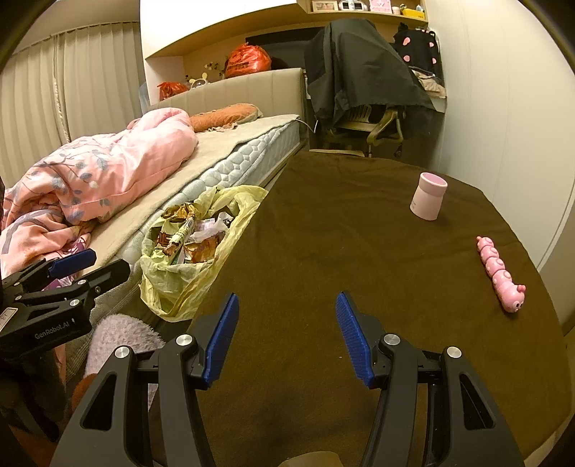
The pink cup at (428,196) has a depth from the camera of 29.7 cm.
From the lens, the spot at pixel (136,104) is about 188.6 cm away.
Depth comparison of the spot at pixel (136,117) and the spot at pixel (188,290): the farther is the spot at pixel (136,117).
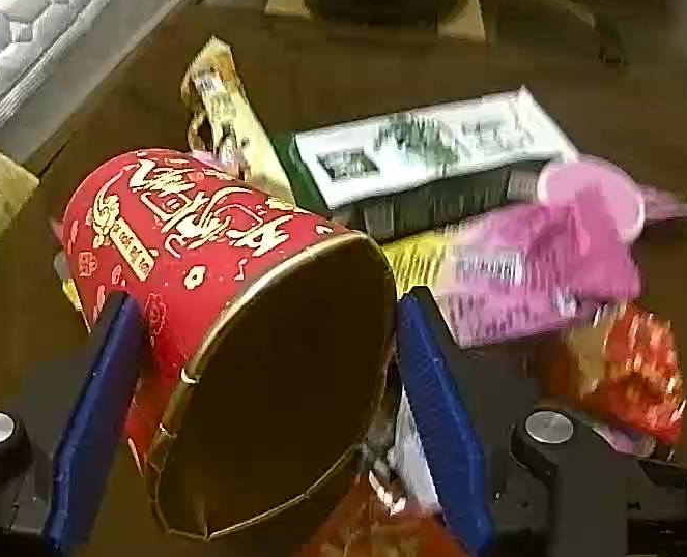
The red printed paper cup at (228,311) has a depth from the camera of 10.5 cm.
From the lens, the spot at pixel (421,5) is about 84.0 cm away.
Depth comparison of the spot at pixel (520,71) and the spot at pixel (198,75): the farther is the spot at pixel (520,71).
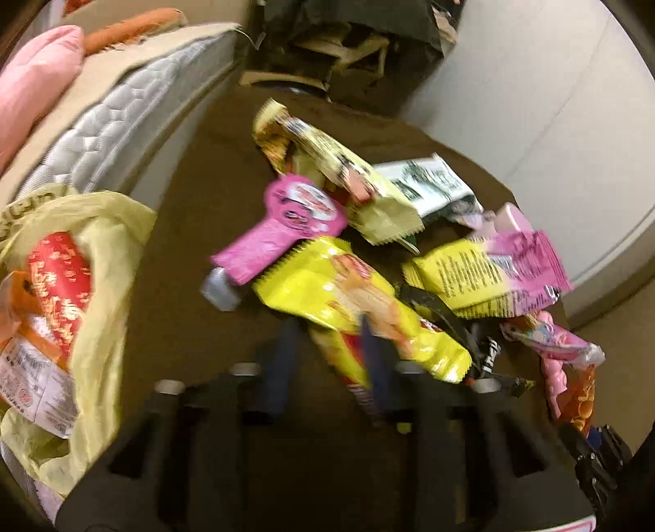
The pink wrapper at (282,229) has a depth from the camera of 13.8 cm.
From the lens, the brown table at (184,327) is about 10.9 cm away.
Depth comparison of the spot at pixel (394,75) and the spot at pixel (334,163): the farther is the spot at pixel (394,75).
